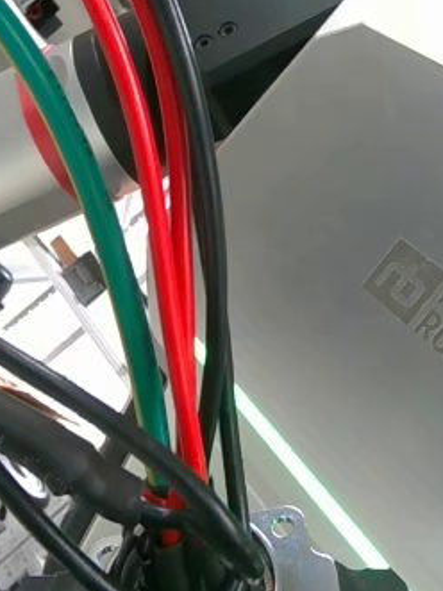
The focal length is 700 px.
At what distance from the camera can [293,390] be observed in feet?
0.639

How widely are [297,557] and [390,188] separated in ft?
0.375

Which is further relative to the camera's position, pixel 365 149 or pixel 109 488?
pixel 365 149

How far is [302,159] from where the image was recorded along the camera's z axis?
0.215 m

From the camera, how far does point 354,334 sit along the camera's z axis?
0.187 m

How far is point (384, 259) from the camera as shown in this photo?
0.187 m

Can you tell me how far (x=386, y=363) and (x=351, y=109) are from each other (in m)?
0.079

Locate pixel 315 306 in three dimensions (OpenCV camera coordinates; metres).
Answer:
(0.026, 0.003, 0.198)

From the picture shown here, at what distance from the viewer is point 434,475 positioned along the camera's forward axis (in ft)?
0.531

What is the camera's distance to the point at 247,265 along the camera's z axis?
21.9cm

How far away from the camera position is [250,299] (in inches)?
8.42

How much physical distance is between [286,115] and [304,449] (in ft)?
0.347

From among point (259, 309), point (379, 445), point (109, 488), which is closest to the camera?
point (109, 488)

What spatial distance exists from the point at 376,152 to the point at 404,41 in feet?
0.117

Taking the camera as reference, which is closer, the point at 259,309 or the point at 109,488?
the point at 109,488

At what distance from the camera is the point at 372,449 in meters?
0.174

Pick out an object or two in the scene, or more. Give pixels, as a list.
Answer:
- wires [154,175]

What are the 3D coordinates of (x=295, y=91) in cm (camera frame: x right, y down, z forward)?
(2.4, -6.6, 22.5)
